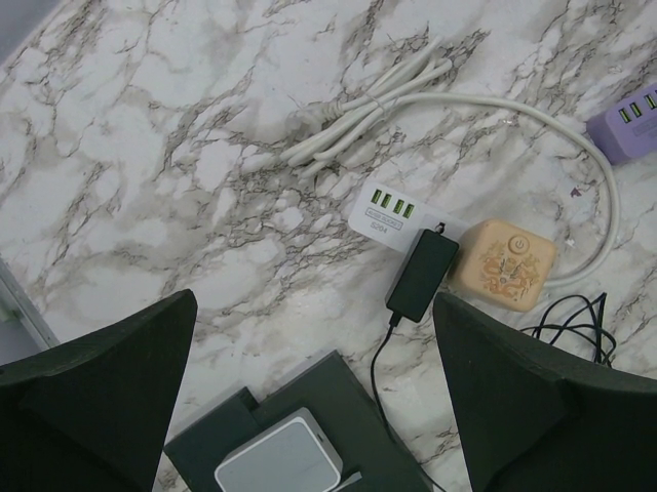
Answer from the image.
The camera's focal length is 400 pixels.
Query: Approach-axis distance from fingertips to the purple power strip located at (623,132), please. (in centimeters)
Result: ~20.8 centimeters.
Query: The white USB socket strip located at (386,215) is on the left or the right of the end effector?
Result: Right.
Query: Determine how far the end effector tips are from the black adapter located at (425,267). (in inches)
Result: ~7.2 inches.
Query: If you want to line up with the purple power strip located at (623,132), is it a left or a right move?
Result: Right.
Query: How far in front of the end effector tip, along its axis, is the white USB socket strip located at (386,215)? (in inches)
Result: ~6.9 inches.
